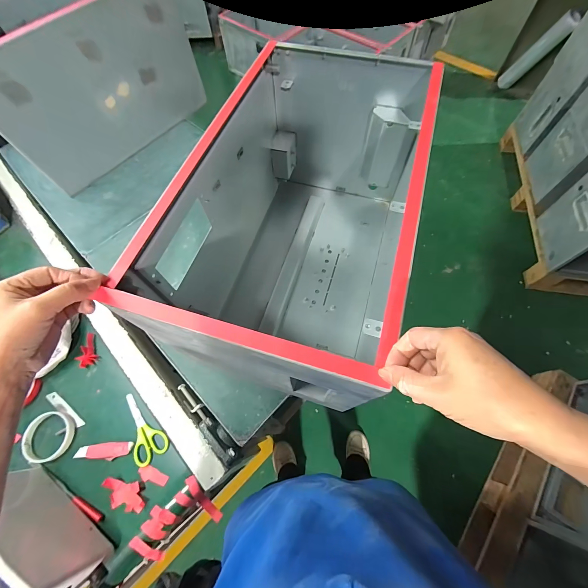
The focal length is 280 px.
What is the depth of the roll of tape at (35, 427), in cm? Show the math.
Endpoints: (21, 437), (74, 437)
Physical span ≈ 9.7 cm
Span in the image = 74 - 21 = 53 px
Distance = focal length * physical span / span in the image = 280 * 9.7 / 53 = 51.2 cm
